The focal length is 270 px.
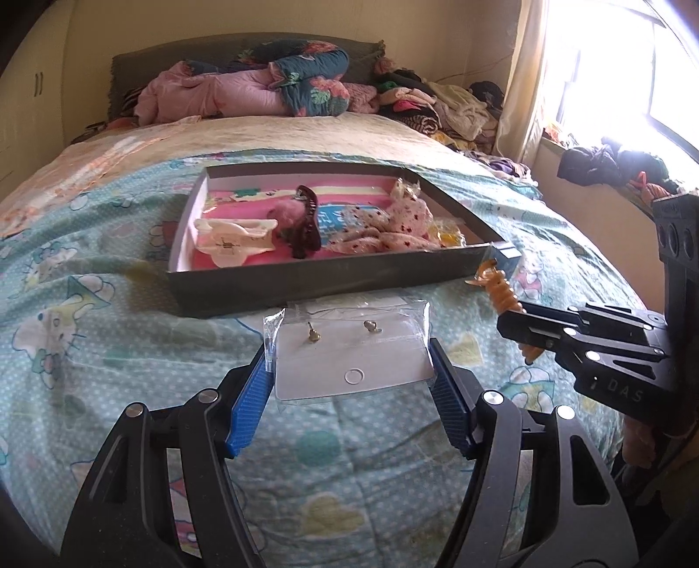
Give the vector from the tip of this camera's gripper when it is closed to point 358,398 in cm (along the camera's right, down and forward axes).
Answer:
(0.6, 3.4, 1.3)

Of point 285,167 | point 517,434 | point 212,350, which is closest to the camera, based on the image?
point 517,434

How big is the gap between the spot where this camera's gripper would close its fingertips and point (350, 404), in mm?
38

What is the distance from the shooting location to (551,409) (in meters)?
0.144

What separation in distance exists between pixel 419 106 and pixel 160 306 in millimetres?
1798

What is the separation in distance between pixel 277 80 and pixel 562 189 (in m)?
1.829

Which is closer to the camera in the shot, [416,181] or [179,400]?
[179,400]

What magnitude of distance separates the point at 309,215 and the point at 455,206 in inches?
7.56

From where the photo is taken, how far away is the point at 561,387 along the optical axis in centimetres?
15.9

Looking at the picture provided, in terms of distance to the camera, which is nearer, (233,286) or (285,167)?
(233,286)

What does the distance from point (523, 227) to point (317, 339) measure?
0.459 meters

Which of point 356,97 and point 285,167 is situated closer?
point 285,167

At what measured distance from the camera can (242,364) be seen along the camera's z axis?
0.481ft

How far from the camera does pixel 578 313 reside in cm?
12.5

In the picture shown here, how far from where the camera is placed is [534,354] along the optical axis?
0.133m

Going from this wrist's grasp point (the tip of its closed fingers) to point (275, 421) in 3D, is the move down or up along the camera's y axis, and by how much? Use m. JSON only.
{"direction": "down", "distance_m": 0.041}

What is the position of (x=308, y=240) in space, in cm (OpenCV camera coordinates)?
(-3.4, -3.2, 22.6)

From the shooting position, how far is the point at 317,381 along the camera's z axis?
10.1cm

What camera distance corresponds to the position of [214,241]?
0.650 ft

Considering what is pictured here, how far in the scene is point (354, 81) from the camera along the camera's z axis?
5.351 ft

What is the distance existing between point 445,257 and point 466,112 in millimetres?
1811

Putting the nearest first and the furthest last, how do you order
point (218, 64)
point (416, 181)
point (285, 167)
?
point (285, 167), point (416, 181), point (218, 64)

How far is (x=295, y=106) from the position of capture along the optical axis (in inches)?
40.06

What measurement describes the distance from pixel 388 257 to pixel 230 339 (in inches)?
4.76

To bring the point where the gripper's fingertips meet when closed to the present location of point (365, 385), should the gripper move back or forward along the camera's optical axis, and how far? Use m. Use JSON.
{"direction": "back", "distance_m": 0.030}

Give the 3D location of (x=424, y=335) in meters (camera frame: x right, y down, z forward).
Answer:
(0.034, 0.025, 0.115)

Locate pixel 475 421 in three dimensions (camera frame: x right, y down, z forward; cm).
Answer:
(3.8, 4.3, 6.6)
